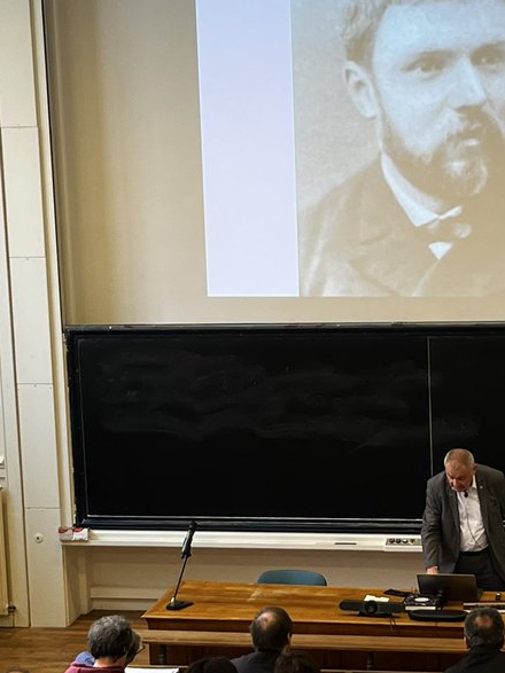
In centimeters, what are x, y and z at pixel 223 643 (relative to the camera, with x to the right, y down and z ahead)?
(-15, 155, 738)

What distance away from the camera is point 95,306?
9.49 meters

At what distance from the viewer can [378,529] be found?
905 centimetres

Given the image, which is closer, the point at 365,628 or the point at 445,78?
the point at 365,628

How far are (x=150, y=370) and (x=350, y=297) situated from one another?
1346 mm

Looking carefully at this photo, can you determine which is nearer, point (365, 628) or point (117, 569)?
point (365, 628)

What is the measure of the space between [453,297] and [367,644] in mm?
2593

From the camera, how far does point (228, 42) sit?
9116 mm

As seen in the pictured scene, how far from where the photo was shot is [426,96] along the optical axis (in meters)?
8.91

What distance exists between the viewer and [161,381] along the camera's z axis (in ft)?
30.5

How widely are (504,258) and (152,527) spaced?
9.23 feet

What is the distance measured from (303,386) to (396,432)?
0.64m

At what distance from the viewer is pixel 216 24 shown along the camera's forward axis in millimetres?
9120

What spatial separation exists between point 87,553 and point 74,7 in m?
3.51

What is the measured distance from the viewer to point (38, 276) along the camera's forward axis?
9271 mm

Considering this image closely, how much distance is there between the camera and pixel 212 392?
364 inches

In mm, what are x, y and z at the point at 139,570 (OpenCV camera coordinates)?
(-739, 1534, 9629)

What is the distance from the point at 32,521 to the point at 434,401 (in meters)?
2.71

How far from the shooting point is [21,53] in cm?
912

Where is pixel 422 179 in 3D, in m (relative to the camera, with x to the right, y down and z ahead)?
(1.04, -0.96, 8.95)
